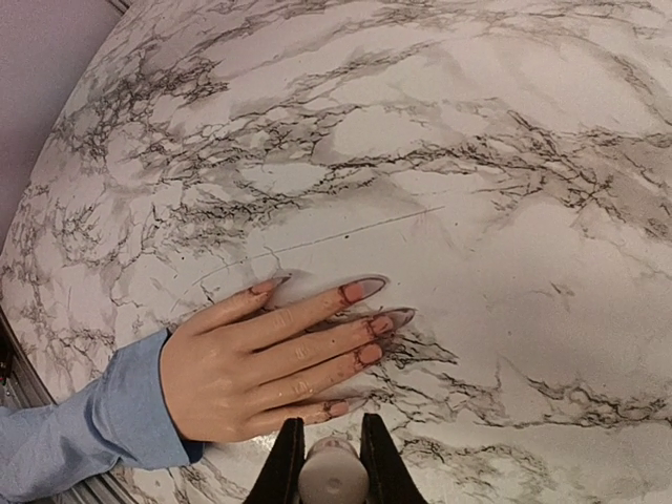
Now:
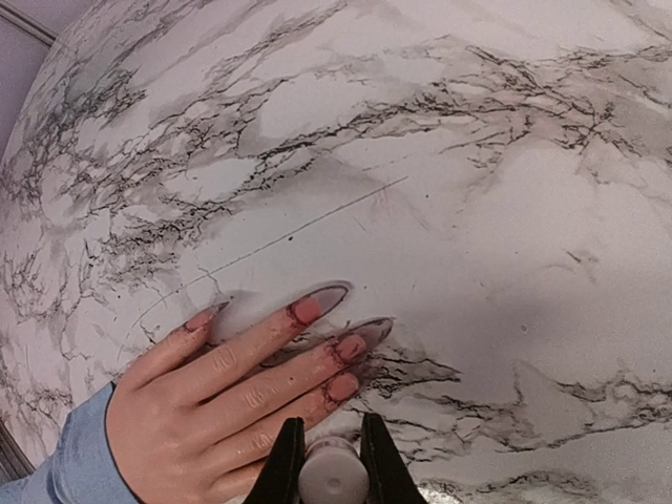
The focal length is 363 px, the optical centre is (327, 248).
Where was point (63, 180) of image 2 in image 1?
[133, 145]
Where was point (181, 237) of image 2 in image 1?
[251, 219]
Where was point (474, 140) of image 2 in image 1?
[499, 188]
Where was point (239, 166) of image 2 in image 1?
[311, 171]
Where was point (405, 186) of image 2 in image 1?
[441, 213]
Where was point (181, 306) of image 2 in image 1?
[243, 274]
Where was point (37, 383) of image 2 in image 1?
[76, 323]
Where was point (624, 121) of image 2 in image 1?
[618, 192]
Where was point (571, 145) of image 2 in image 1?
[572, 205]
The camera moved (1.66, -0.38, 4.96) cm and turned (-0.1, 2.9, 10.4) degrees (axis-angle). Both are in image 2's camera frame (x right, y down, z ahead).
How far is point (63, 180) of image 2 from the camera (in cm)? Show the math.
Match in image 1: (133, 145)
Lens distortion: too large to triangulate
Depth ≈ 30.8 cm
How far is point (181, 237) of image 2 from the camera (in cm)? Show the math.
Match in image 1: (251, 219)
Lens distortion: too large to triangulate
Depth ≈ 20.4 cm
